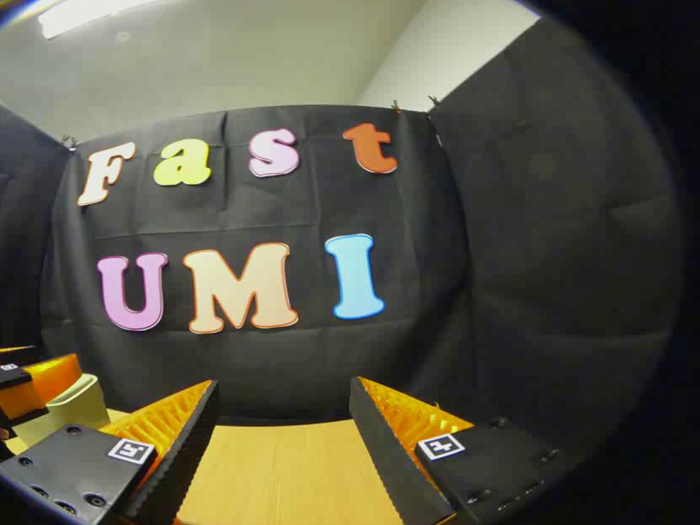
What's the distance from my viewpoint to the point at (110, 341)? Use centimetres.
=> Maybe 60.1 cm.
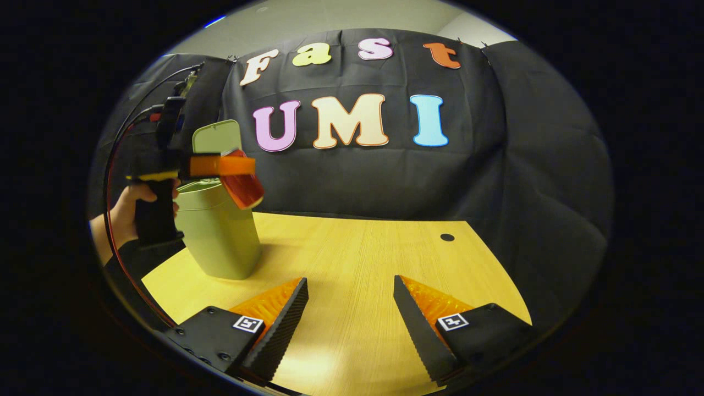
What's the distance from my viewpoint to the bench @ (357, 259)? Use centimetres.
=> Maybe 46.2 cm.
